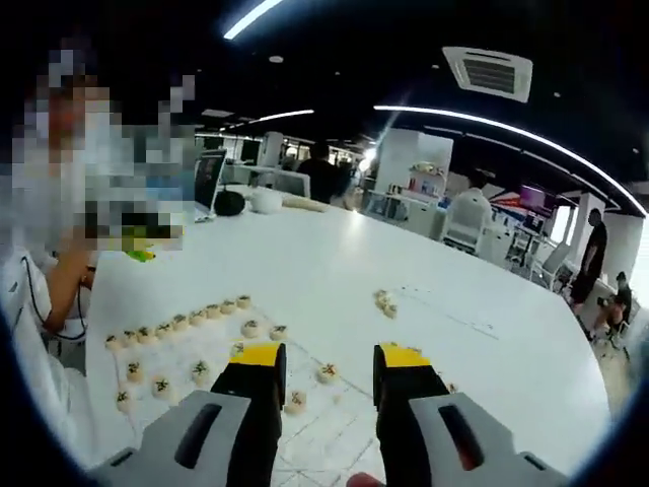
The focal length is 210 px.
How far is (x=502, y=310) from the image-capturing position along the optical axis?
40.5cm

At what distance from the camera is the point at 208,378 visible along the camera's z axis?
0.181 metres

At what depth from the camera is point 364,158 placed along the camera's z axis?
4.939 m

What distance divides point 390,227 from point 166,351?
98.5 cm

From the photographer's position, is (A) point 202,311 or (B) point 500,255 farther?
(B) point 500,255

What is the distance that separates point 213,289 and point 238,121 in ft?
20.083

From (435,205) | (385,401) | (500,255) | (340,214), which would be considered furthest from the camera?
(435,205)

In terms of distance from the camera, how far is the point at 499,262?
217.1 cm

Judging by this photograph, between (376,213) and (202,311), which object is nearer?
(202,311)

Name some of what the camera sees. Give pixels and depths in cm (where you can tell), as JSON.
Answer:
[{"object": "white bowl", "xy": [267, 200], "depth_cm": 88.7}, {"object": "chessboard", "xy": [340, 431]}]

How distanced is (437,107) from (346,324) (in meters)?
4.150

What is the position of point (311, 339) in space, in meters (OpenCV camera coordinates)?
(-0.024, 0.135, 0.286)

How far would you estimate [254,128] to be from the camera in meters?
4.967

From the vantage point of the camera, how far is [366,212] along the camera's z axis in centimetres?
417.5

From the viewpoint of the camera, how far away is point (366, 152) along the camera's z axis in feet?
16.016

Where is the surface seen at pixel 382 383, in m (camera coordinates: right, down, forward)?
(0.023, 0.058, 0.075)

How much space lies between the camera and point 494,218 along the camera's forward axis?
3.808m

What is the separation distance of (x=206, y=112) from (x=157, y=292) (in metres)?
5.989
